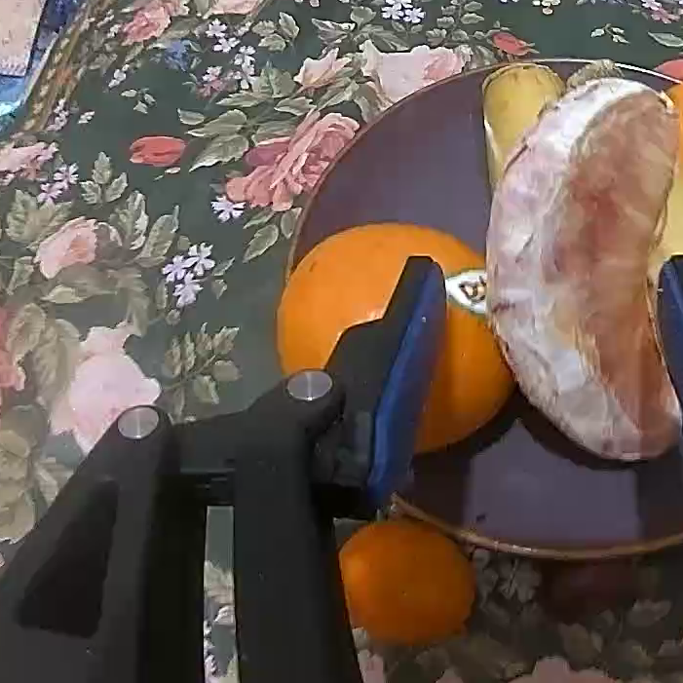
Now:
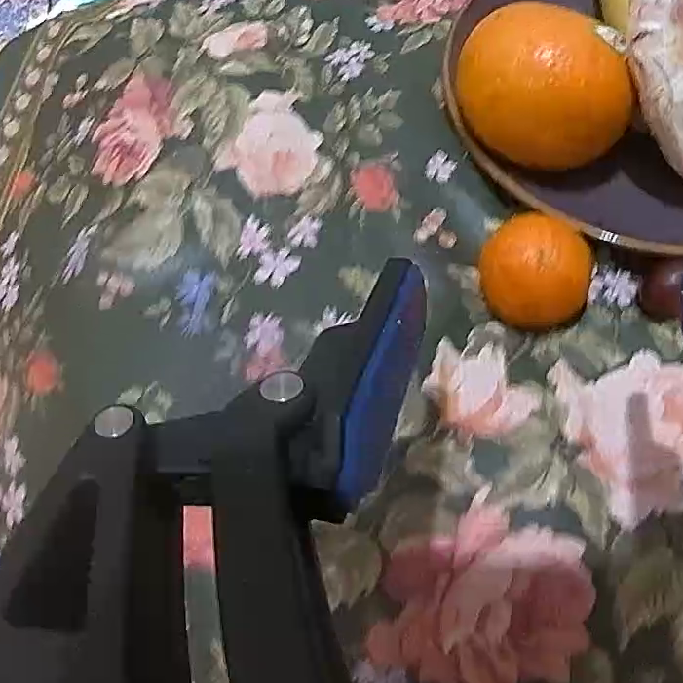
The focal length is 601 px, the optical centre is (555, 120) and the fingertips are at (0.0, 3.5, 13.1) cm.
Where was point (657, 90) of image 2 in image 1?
[533, 378]
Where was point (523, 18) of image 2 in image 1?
[340, 275]
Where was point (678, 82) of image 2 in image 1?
[564, 365]
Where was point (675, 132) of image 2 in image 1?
[569, 421]
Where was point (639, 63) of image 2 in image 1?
[505, 344]
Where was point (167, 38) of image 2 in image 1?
[5, 242]
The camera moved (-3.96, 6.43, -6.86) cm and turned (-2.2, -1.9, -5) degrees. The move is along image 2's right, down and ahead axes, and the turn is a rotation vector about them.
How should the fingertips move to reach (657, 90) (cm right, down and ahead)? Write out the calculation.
In image 1: (533, 378)
Lens distortion: noticeable, but triangulation still works here
Without the rotation = (533, 378) rotated by (2.2, 1.9, 5) degrees = (532, 349)
Disparity in y = 349 - 90 = 259 px
Pixels from centre = 349 - 120 = 229 px
Depth = (focal length * move down - pixels from centre * move ahead) / disparity = (601 * 6.43 - 229 * (-6.86)) / 259 = (3864.43 - (-1570.94)) / 259 = 5435.37 / 259 = 21.0 cm
Right of the camera = (x - centre x) * depth / focal length = (657 - 555) * 21.0 / 601 = 3.6 cm
Down from the camera = (y - centre y) * depth / focal length = (90 - 120) * 21.0 / 601 = -1.0 cm
Offset = (right, down, depth) - fingertips = (3.6, -1.0, 21.0) - (0.0, 3.5, 13.1) = (3.6, -4.5, 7.9) cm
Between the fingers? no
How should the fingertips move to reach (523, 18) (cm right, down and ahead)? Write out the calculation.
In image 1: (340, 275)
Lens distortion: noticeable, but triangulation still works here
Without the rotation = (340, 275) rotated by (2.2, 1.9, 5) degrees = (353, 231)
Disparity in y = 231 - 18 = 213 px
Pixels from centre = 231 - 120 = 111 px
Depth = (focal length * move down - pixels from centre * move ahead) / disparity = (601 * 6.43 - 111 * (-6.86)) / 213 = (3864.43 - (-761.46)) / 213 = 4625.89 / 213 = 21.7 cm
Right of the camera = (x - centre x) * depth / focal length = (523 - 555) * 21.7 / 601 = -1.2 cm
Down from the camera = (y - centre y) * depth / focal length = (18 - 120) * 21.7 / 601 = -3.7 cm
Offset = (right, down, depth) - fingertips = (-1.2, -3.7, 21.7) - (0.0, 3.5, 13.1) = (-1.2, -7.2, 8.6) cm
Between the fingers? no
